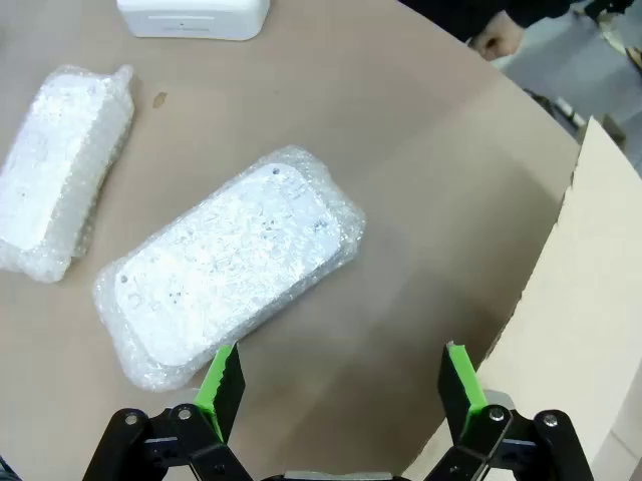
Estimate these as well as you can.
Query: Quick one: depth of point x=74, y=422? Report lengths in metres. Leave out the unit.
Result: 0.217
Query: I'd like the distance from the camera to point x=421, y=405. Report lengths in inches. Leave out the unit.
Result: 9.7
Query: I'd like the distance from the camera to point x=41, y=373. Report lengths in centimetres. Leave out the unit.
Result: 22.0
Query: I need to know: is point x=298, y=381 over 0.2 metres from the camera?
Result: Yes.
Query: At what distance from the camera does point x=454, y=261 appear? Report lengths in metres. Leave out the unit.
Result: 0.267
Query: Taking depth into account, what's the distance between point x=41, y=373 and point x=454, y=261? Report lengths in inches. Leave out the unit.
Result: 13.5
